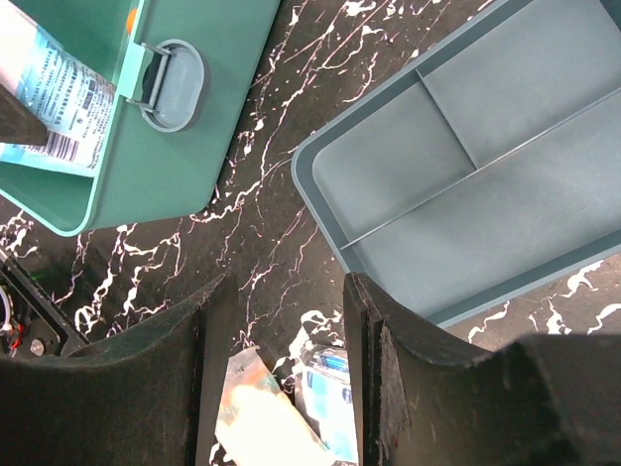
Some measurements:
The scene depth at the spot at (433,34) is 26 cm.
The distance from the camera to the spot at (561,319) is 25 cm.
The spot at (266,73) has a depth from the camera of 31 cm.
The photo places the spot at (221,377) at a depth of 12 cm.
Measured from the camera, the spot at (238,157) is 33 cm away.
